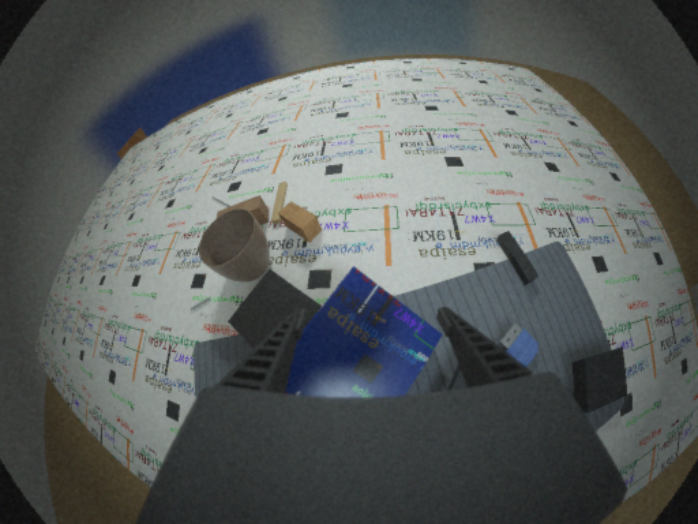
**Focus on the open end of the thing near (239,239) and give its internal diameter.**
7.2 cm.

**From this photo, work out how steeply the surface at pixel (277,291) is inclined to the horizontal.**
0 deg.

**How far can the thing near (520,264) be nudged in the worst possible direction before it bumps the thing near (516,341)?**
4.6 cm.

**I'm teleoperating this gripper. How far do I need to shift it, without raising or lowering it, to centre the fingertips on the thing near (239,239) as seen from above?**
18.4 cm.

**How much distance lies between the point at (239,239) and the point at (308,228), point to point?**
9.6 cm.

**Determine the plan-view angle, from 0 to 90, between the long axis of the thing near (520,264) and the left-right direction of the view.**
73 deg.

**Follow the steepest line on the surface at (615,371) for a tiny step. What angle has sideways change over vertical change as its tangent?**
90 deg.

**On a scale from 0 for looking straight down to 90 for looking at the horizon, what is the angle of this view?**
31 deg.

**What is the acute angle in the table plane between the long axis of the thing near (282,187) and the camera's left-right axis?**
88 deg.

